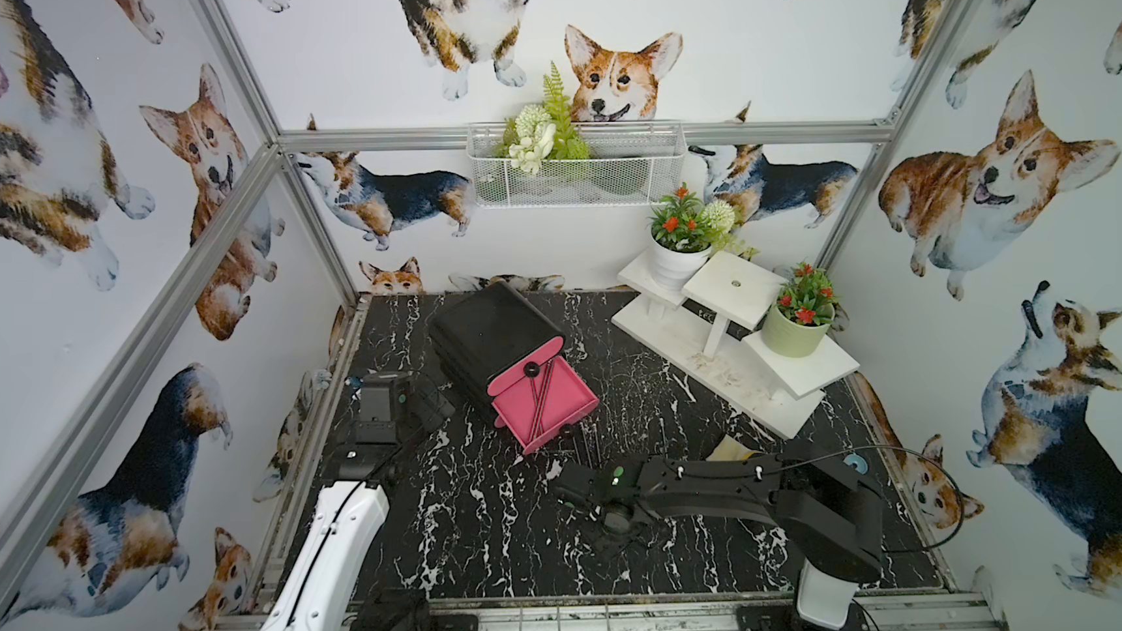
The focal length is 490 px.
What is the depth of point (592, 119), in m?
0.947
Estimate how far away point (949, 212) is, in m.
0.857
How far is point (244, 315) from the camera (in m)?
0.847
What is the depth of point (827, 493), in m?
0.508
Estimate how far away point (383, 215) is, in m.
1.096
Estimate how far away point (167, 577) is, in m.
0.678
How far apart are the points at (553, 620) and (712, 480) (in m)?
0.424
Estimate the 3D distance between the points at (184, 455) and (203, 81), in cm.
58.3
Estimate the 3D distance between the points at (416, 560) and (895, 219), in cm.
112.1
